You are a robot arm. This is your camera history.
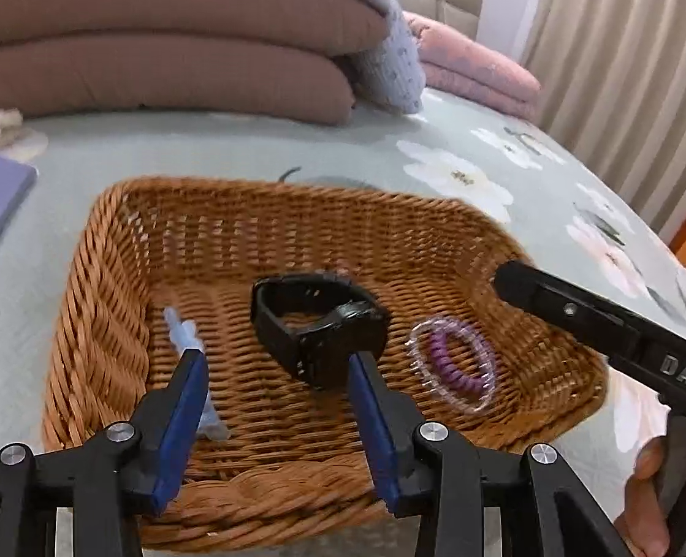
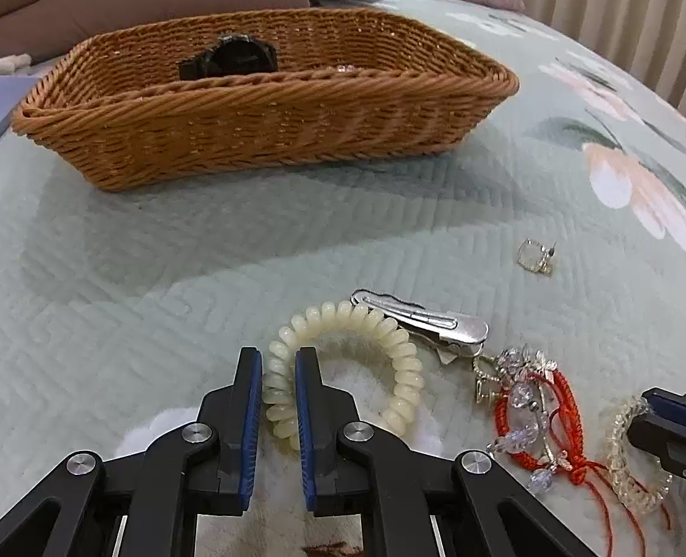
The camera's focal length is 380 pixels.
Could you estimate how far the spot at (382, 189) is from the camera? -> about 0.201m
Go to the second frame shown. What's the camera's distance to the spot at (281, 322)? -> about 0.143m
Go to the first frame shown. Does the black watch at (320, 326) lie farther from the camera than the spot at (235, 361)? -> no
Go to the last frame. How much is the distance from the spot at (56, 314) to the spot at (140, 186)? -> about 0.089m
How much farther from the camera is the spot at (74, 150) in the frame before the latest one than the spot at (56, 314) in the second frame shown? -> 0.169m
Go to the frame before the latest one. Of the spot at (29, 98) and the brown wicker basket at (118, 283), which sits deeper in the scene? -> the spot at (29, 98)
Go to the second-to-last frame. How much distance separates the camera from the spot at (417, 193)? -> about 0.430m
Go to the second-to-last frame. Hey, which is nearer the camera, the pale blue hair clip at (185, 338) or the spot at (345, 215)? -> the pale blue hair clip at (185, 338)
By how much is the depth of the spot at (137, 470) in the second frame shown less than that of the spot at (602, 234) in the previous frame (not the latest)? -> 0.539m
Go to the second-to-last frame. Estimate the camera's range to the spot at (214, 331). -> about 0.198m
